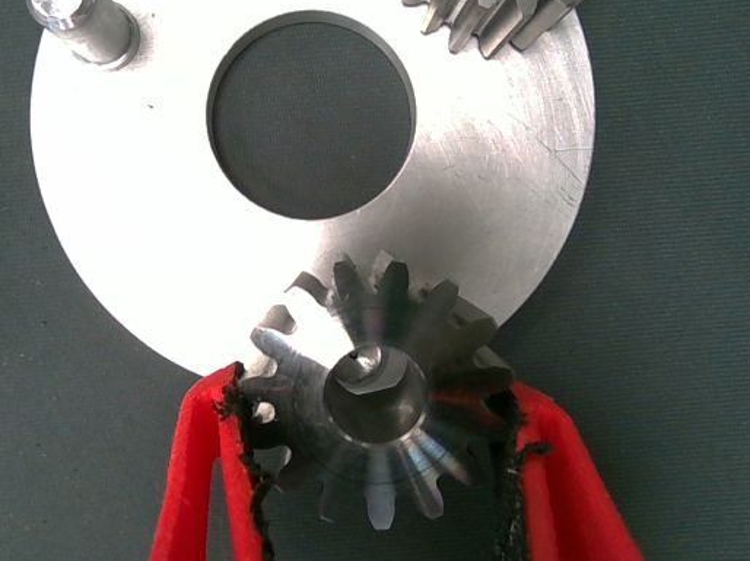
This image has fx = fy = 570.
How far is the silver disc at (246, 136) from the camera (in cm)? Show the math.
Real span: about 13.7 cm
Edge pixels: (32, 136), (593, 136)
Span in pixels = 593 - 32 = 561 px
Depth = focal length * real span / span in pixels = 570 * 13.7 / 561 = 13.9 cm
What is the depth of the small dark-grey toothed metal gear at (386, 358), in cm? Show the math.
Real span: about 3.3 cm
Edge pixels: (350, 490), (408, 279)
Span in pixels = sqrt((408 - 350)^2 + (490 - 279)^2) = 219 px
Depth = focal length * real span / span in pixels = 570 * 3.3 / 219 = 8.6 cm
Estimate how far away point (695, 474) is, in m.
0.15
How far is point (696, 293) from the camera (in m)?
0.14
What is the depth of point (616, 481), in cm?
14.7
